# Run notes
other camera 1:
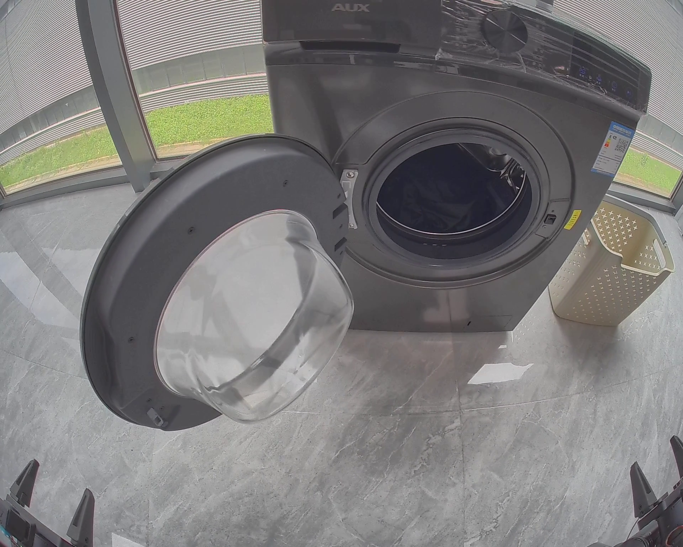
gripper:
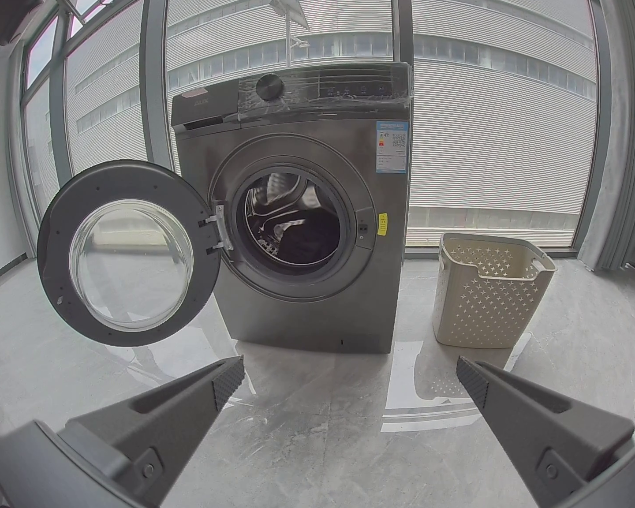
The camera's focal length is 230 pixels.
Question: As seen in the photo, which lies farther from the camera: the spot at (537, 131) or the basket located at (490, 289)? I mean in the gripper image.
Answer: the spot at (537, 131)

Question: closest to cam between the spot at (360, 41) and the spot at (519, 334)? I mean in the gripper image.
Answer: the spot at (519, 334)

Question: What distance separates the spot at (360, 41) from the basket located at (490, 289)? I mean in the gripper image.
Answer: about 126.7 centimeters

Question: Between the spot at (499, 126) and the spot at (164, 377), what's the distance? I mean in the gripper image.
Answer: about 190.0 centimeters

